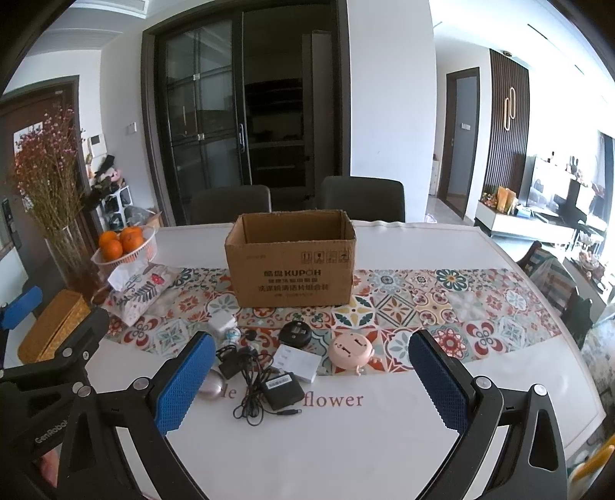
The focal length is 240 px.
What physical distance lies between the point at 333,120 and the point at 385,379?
67.26 inches

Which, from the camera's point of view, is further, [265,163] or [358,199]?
[265,163]

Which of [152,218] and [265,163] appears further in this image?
[265,163]

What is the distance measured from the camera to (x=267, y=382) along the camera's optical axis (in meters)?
0.309

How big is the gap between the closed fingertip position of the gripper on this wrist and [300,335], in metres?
0.278

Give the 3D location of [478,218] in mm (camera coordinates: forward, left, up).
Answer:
(2271, -1996, 550)

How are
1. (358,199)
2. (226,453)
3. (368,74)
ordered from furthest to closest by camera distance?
(368,74) → (358,199) → (226,453)

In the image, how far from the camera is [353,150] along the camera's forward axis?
4.689ft

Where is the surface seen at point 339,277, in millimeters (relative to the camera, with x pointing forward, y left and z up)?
(431, -52, -23)

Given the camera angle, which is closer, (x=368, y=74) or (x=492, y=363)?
(x=492, y=363)

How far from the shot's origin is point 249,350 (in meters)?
0.362

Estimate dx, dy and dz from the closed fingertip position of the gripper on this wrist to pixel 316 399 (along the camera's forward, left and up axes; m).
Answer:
(0.188, -0.008, -0.167)

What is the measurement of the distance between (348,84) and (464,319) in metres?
1.465

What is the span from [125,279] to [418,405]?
0.655 metres

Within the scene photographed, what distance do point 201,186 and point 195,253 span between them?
132.1cm

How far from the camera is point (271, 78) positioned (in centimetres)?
216.1

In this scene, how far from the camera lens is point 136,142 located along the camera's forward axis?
1359 millimetres

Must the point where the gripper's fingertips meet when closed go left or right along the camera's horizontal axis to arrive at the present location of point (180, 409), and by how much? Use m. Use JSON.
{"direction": "left", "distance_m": 0.051}

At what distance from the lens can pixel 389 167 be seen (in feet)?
4.866

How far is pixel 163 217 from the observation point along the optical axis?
69.01 inches

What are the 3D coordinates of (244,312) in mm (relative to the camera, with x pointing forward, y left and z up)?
(477, 140, -99)

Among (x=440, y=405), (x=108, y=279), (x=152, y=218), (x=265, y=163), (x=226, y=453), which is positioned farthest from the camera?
(x=265, y=163)

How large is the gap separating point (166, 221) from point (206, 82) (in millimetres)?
1212

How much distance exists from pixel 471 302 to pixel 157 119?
223.6 cm

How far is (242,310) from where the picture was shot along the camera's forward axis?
0.479m

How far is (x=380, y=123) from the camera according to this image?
1308mm

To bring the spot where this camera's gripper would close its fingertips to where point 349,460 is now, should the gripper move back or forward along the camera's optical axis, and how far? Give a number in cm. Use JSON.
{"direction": "forward", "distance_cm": 10.4}
